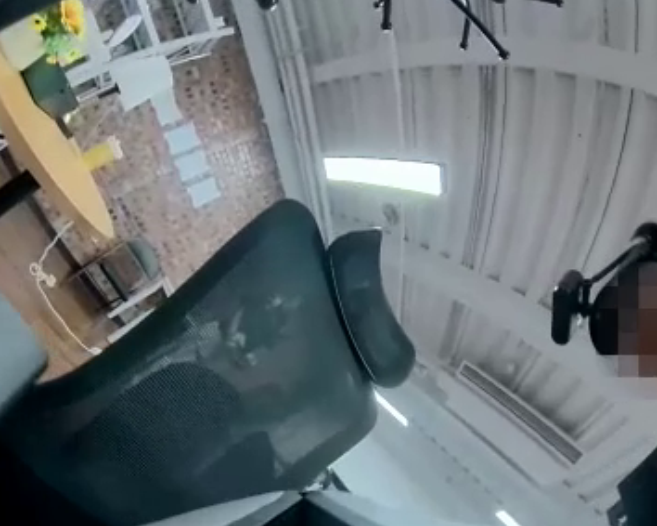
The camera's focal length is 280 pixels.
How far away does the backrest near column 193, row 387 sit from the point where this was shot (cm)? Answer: 31.3
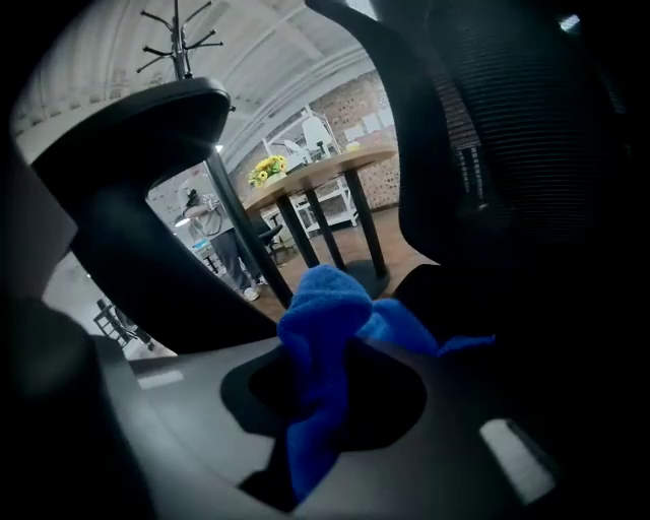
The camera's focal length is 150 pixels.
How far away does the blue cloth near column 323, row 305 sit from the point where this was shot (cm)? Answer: 8.5
